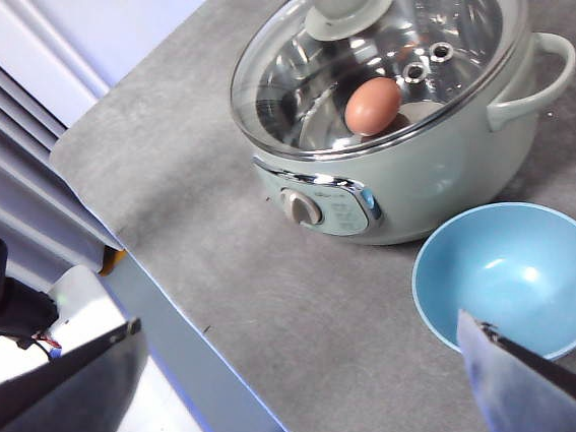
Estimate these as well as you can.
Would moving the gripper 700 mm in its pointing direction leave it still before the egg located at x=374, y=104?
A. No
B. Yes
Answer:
A. No
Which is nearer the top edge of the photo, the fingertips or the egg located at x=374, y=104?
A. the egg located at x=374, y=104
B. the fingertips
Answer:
A. the egg located at x=374, y=104
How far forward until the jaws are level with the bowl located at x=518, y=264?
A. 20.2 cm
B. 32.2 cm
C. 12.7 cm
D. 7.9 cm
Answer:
A. 20.2 cm
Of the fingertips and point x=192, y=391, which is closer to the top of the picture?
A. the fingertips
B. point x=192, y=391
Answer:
A. the fingertips
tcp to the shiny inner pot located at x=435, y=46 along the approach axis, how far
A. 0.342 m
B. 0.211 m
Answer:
A. 0.342 m
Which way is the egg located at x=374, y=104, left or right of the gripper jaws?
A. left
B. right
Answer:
B. right
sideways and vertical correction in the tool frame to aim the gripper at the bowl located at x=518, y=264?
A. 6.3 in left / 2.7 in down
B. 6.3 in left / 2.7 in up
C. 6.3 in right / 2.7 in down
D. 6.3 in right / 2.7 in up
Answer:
C. 6.3 in right / 2.7 in down
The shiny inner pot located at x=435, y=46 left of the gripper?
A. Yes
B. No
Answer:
B. No
